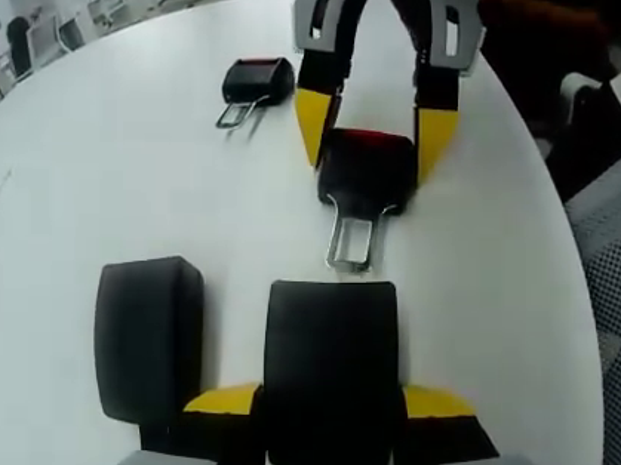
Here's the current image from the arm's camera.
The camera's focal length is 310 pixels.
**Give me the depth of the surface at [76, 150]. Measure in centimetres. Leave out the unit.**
23.5

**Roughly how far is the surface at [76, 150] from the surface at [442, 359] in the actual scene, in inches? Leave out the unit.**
13.2

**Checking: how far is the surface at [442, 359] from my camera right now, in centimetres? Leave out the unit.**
12.6

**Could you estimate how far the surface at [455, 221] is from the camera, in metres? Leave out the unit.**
0.165

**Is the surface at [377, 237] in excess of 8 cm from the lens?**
yes

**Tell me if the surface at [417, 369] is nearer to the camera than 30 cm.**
yes

